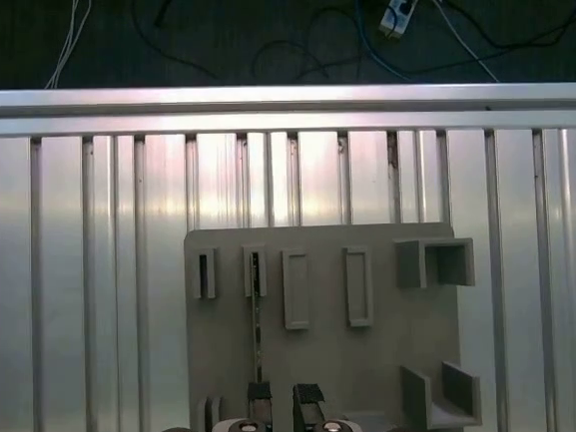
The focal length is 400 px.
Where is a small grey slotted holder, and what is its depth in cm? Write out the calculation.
Position in the image: (359, 314)
Edge pixels: (189, 349), (457, 338)
Size in the image = √((457 − 189)² + (349 − 338)²) = 268 px
True size ≈ 20.4 cm
Depth = focal length × true size ÷ size in the image = 400 × 20.4 ÷ 268 = 30.4 cm
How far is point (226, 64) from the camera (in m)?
1.142
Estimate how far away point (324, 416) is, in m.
0.125
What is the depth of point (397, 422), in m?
0.295
